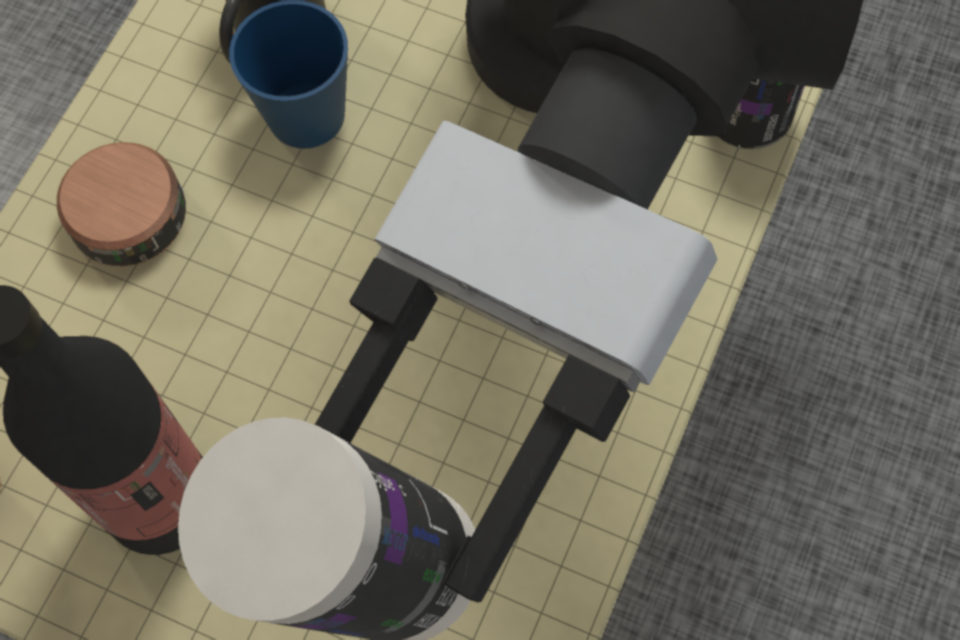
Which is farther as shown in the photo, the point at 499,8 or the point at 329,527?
the point at 499,8

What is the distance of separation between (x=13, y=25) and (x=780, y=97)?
1292 mm

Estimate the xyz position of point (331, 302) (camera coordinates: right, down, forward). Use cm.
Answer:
(-10.3, -1.2, 94.5)

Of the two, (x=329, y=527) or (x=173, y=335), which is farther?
(x=173, y=335)

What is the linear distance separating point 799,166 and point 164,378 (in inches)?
41.54

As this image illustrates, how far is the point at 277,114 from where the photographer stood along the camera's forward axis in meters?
0.939

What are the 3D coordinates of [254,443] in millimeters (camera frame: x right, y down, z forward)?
(-76, 42, 458)

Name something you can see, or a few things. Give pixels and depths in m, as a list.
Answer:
- can (121, 204): 0.941 m
- cup (294, 66): 0.996 m

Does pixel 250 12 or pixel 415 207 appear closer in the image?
pixel 415 207

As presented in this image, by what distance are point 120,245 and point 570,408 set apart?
506 mm

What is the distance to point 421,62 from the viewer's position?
3.353 ft

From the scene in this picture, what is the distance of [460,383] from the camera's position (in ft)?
3.014

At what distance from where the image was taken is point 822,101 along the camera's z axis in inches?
70.09

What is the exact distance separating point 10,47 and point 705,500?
1.106 metres

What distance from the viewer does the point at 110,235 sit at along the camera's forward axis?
93.1cm

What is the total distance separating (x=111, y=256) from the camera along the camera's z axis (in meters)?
0.942

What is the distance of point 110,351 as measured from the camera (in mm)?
715

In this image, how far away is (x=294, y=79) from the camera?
1007mm
